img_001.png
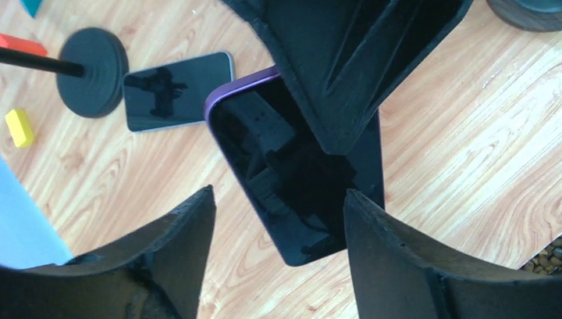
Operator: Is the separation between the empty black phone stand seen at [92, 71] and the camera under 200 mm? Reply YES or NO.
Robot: NO
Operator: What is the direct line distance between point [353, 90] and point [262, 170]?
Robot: 57 mm
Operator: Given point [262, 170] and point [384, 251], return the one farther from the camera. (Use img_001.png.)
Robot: Point [262, 170]
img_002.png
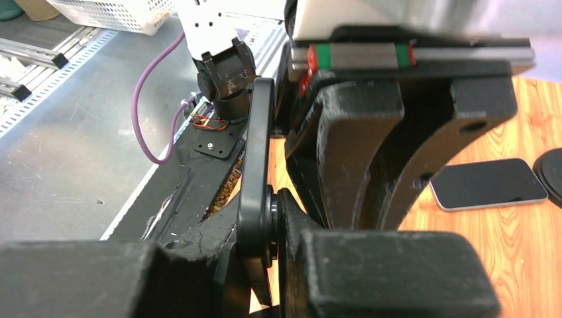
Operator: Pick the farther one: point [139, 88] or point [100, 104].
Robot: Point [100, 104]
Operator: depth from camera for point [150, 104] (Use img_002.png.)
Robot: 567 mm
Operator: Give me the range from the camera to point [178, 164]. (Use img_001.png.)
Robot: 388 mm
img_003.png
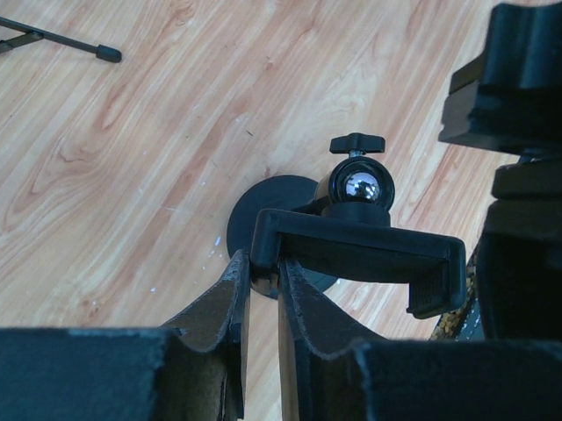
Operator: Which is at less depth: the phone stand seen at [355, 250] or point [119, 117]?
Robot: The phone stand seen at [355, 250]
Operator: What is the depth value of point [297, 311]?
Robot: 89 mm
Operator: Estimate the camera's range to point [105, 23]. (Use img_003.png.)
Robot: 360 mm
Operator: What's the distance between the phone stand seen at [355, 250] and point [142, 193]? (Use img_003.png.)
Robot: 261 mm
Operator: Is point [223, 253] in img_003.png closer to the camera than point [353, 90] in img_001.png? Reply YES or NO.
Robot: NO
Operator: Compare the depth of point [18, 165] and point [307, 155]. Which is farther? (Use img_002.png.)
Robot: Point [18, 165]
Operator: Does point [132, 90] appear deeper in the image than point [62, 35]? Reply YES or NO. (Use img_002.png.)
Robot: NO
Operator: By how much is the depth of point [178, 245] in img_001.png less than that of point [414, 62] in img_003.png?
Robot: 294 mm
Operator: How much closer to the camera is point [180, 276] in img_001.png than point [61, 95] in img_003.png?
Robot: 245 mm
